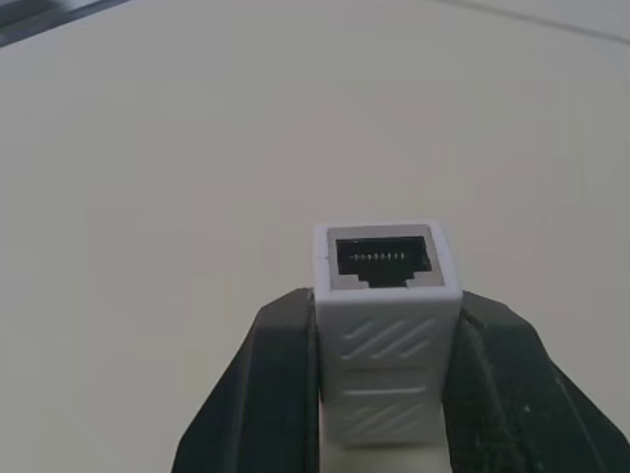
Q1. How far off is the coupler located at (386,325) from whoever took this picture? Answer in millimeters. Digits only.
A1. 85

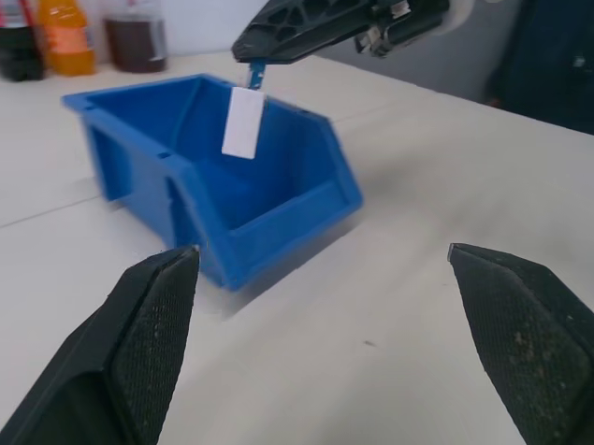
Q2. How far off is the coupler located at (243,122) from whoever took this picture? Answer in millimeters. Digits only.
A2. 192

